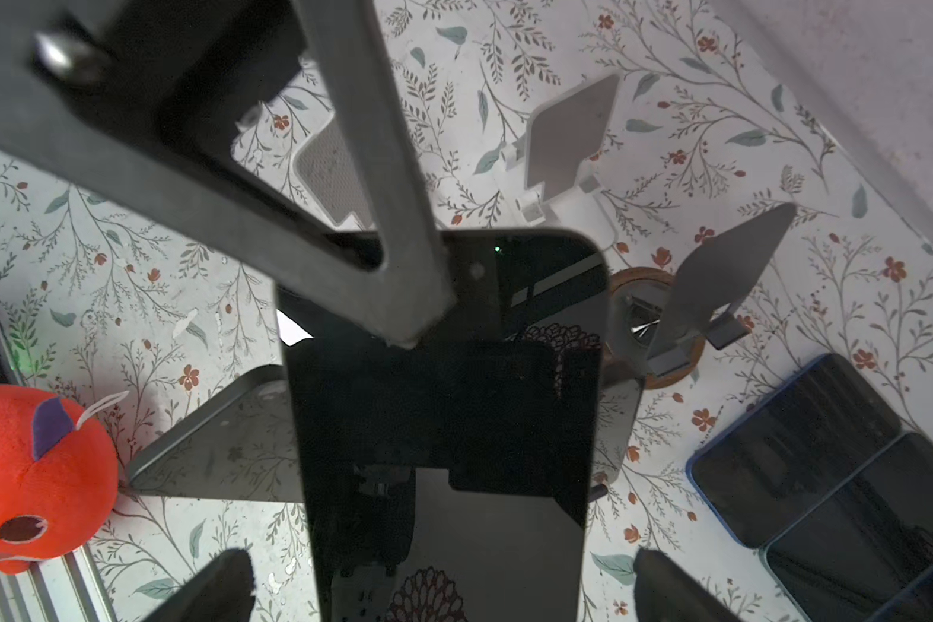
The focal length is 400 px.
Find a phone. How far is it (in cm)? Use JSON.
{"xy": [813, 431], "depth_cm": 29.6}
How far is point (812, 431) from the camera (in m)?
0.296
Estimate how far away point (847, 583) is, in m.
0.280
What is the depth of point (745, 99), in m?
0.352
